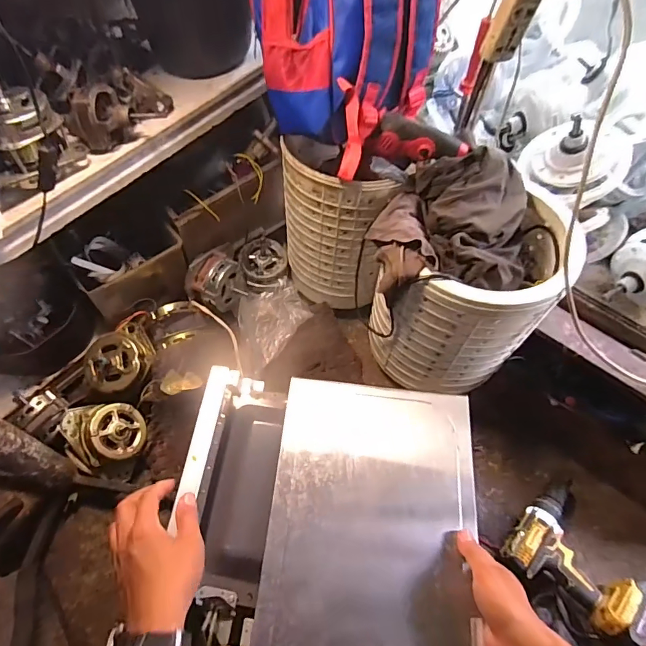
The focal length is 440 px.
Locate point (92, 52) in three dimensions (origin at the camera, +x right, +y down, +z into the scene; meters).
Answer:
(-0.394, -0.454, 0.748)

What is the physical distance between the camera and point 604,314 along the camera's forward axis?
876mm

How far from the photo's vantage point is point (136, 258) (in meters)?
0.886

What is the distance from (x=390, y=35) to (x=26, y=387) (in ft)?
2.939

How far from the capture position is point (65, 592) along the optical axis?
2.296ft

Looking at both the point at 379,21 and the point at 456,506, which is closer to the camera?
the point at 456,506

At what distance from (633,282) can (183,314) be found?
0.847 meters

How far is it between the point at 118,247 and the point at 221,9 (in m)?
0.485

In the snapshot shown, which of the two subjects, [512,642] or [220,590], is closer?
[512,642]

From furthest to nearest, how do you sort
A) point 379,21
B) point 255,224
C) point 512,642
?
point 255,224 → point 379,21 → point 512,642

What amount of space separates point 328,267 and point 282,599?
1.994 feet

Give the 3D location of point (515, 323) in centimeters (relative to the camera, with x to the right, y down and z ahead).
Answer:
(29.1, 0.6, 71.4)

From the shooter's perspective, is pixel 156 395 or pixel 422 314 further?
pixel 156 395

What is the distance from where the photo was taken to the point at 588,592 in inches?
28.79

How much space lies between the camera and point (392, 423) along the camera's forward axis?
0.664 metres

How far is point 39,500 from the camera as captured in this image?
0.796 metres

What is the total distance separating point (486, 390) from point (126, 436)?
0.725m

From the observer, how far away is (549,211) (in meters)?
0.779

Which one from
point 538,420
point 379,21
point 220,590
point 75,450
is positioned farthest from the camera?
point 538,420

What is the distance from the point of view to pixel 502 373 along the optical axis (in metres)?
0.922

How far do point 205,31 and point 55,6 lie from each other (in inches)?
10.52

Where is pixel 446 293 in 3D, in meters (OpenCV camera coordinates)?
(0.174, -0.038, 0.664)

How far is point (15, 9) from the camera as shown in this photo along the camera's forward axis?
2.365 feet
